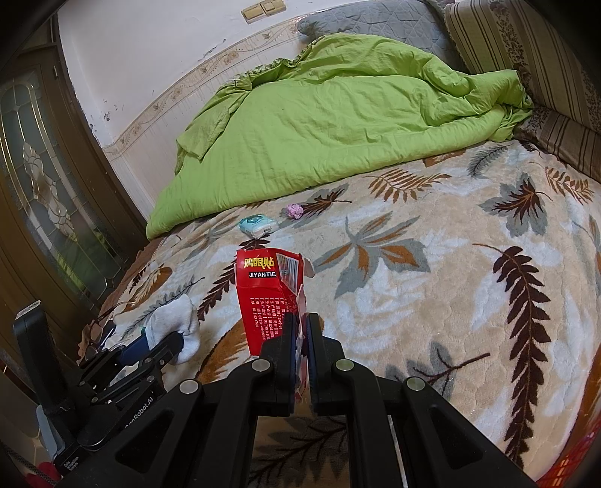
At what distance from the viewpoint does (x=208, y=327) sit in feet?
0.92

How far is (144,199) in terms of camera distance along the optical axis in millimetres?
1058

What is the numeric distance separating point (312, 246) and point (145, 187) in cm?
118.0

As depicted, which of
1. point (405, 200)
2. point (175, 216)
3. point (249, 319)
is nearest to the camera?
point (249, 319)

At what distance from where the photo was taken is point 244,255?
142 mm

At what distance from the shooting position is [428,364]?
14.2 centimetres

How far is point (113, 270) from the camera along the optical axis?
0.84 m

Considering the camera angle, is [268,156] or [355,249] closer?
[355,249]

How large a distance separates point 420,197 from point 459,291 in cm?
19.4

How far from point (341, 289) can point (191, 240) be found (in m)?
0.45

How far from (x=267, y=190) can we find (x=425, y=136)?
40.2 cm

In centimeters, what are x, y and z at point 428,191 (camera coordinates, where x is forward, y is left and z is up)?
(31.6, -21.3, 11.0)

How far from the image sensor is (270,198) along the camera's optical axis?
55.7cm

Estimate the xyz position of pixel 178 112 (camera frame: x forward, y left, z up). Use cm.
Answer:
(78.9, 53.4, 67.3)

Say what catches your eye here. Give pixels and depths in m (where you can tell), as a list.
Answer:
- torn red cardboard box (269, 297): 0.141 m
- dark door (45, 195)

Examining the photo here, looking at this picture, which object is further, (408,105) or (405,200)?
(408,105)

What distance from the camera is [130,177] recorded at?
96.7 centimetres

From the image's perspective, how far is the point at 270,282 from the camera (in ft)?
0.45
